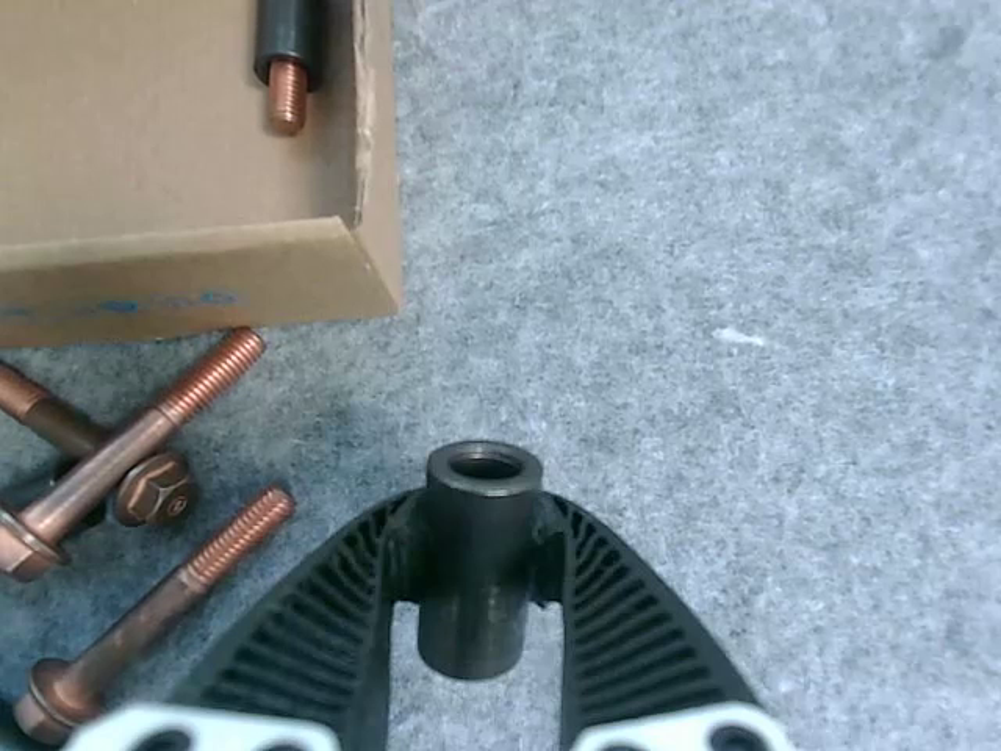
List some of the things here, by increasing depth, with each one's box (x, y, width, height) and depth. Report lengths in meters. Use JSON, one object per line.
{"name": "copper bolt", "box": [0, 329, 264, 251], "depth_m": 0.151}
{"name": "copper bolt", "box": [14, 488, 280, 257], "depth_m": 0.160}
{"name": "copper bolt", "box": [0, 363, 199, 163], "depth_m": 0.168}
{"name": "copper bolt", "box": [267, 59, 41, 77], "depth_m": 0.191}
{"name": "cardboard box", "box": [0, 0, 402, 346], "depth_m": 0.198}

